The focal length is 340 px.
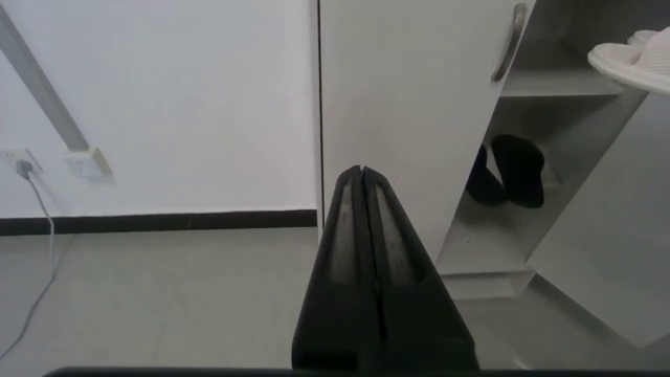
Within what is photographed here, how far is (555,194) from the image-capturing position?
682 mm

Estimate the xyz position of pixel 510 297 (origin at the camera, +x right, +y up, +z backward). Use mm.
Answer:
(452, -271, -872)

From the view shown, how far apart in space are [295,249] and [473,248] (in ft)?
1.506

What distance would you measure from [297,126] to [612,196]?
1.983ft

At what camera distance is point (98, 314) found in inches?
32.65

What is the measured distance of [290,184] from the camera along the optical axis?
0.902 metres

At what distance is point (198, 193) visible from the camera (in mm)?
904

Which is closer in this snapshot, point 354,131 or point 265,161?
point 354,131

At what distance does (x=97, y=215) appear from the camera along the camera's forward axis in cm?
94.1

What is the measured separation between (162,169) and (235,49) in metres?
0.370

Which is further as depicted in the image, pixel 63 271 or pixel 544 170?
pixel 63 271

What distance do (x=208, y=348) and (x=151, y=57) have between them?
0.632 meters

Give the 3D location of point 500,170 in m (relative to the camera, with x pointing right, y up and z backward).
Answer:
(0.339, 0.044, -0.693)

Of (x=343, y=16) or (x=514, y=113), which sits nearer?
(x=343, y=16)

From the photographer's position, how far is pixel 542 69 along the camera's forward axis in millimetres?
564

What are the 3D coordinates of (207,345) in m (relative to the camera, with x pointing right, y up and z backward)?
(-0.289, -0.353, -0.787)

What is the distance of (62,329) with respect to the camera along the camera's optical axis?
0.808 meters

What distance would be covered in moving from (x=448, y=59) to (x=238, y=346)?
28.74 inches

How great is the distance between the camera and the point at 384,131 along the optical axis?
471mm

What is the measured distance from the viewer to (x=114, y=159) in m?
0.815

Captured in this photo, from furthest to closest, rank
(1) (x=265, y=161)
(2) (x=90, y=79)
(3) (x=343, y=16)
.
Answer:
(1) (x=265, y=161) → (2) (x=90, y=79) → (3) (x=343, y=16)

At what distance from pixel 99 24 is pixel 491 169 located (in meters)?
0.787

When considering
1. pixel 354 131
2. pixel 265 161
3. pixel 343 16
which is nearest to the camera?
pixel 343 16
